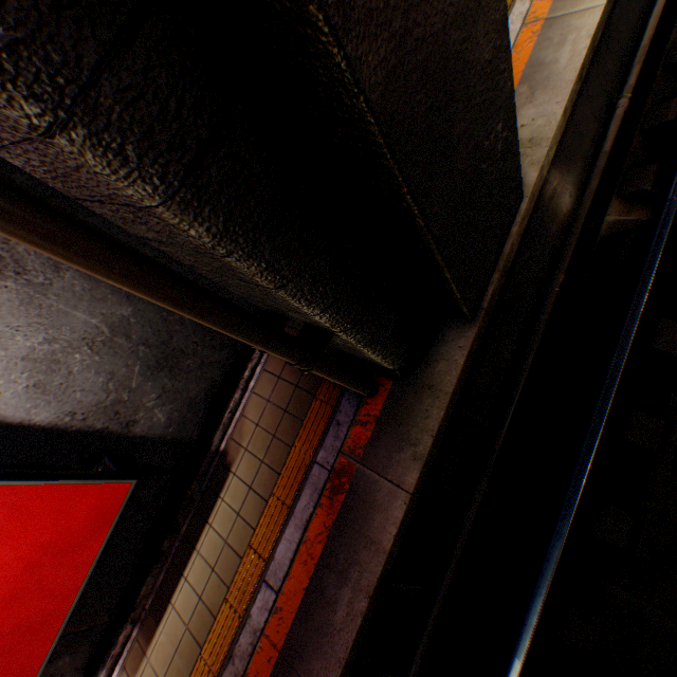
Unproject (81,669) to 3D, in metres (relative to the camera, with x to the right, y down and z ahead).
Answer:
(-3.15, 4.06, 4.16)

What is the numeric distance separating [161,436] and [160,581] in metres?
2.06

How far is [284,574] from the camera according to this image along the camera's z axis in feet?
12.0

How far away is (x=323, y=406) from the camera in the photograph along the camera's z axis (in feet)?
13.4

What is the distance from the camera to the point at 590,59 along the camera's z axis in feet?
14.3

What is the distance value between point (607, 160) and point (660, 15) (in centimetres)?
257

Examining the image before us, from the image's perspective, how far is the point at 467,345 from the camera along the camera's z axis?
350 centimetres

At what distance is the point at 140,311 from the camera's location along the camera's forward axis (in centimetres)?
356

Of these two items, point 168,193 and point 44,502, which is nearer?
point 168,193

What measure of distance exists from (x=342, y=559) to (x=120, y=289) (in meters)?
3.50

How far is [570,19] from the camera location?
4.17 m

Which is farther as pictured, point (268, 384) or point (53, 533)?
point (268, 384)

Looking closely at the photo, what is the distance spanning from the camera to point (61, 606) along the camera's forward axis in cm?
308

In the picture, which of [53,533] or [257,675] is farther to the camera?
[257,675]

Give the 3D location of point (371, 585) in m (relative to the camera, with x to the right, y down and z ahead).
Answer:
(0.32, 2.34, 3.21)

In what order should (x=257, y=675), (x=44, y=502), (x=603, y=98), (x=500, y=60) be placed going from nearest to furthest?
1. (x=500, y=60)
2. (x=44, y=502)
3. (x=257, y=675)
4. (x=603, y=98)

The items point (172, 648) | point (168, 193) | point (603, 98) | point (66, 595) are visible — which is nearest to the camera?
point (168, 193)

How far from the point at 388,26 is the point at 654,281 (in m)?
4.12

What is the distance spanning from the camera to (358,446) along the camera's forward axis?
3.73 meters

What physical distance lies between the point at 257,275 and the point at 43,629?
3807 millimetres

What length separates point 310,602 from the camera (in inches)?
135

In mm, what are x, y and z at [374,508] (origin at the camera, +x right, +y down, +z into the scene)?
(369, 1716, 3422)

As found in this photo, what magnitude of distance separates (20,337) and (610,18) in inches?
306
